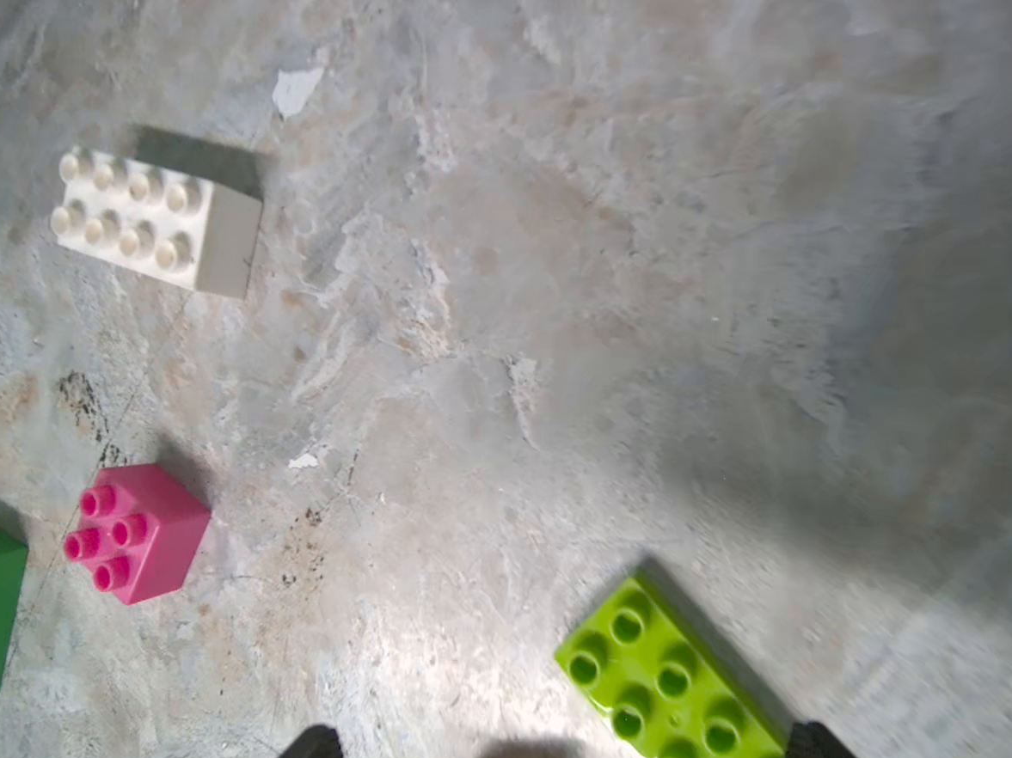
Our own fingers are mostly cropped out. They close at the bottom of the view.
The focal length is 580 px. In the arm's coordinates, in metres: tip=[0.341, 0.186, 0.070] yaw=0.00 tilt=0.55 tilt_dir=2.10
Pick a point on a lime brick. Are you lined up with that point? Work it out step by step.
Lime brick: pixel (646, 671)
Spot straight below the gripper: (626, 631)
Offset right in the image ≈ 0.006 m
Offset up in the image ≈ -0.010 m
Image right, in the arm's axes = (cos(yaw), sin(yaw)) = (cos(0.00), sin(0.00)) = (1.000, 0.000)
Image up, in the arm's axes = (-sin(yaw), cos(yaw)) = (0.000, 1.000)
Move = offset right × image right + offset up × image up = 0.006 × (1.000, 0.000) + (-0.010) × (0.000, 1.000) = (0.006, -0.010) m
Goal = tip + move = (0.341, 0.186) + (0.006, -0.010) = (0.347, 0.176) m
Distance to move = √(0.006² + (-0.010)²) = 0.012 m
Lined up (within 0.02 m)? 0.012 < 0.02, so yes
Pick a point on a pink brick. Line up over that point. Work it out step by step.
Pink brick: pixel (141, 531)
Spot straight below the gripper: (626, 631)
Offset right in the image ≈ -0.160 m
Offset up in the image ≈ 0.017 m
Image right, in the arm's axes = (cos(yaw), sin(yaw)) = (cos(0.00), sin(0.00)) = (1.000, 0.000)
Image up, in the arm's axes = (-sin(yaw), cos(yaw)) = (0.000, 1.000)
Move = offset right × image right + offset up × image up = -0.160 × (1.000, 0.000) + 0.017 × (0.000, 1.000) = (-0.160, 0.017) m
Goal = tip + move = (0.341, 0.186) + (-0.160, 0.017) = (0.181, 0.203) m
Distance to move = √((-0.160)² + 0.017²) = 0.161 m
Already lined up (within 0.02 m)? 0.161 ≥ 0.02, so no
